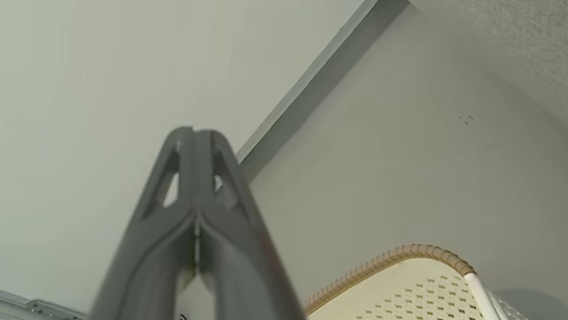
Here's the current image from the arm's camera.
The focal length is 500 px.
[INFO] 3D distance between point (111, 74) and point (90, 120): 9.5 cm.
[INFO] distance from camera to point (395, 58): 82.2 cm.
[INFO] farther from camera (point (90, 120) vs point (535, 5)): Point (90, 120).
[INFO] point (566, 271) camera depth: 52.9 cm.
[INFO] estimated 3D distance, point (535, 5) to point (556, 299): 34.4 cm.
[INFO] point (449, 135) z distance from camera: 68.7 cm.
[INFO] viewer distance to point (556, 299): 52.6 cm.
[INFO] camera-to-point (111, 74) distance: 75.9 cm.
